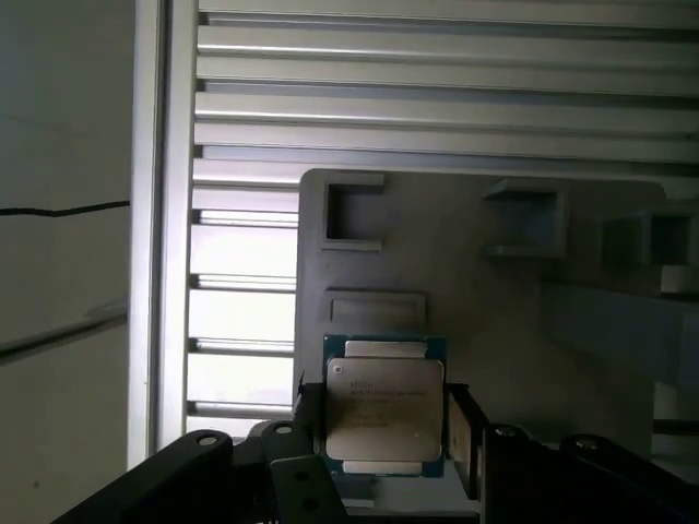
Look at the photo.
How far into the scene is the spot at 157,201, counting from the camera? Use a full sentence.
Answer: The camera sees the spot at 157,201 at a depth of 0.264 metres.
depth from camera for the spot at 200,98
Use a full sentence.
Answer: The spot at 200,98 is at a depth of 0.259 metres.
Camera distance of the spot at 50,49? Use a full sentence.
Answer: The z-distance from the camera to the spot at 50,49 is 1.064 metres.
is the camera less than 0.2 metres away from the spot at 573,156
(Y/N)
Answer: N.
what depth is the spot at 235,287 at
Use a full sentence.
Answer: Relative to the camera, the spot at 235,287 sits at a depth of 0.265 metres.
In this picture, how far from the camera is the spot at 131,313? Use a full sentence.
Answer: The spot at 131,313 lies at roughly 0.264 metres from the camera.
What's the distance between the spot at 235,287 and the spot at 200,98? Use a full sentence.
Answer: The straight-line distance between the spot at 235,287 and the spot at 200,98 is 0.116 metres.
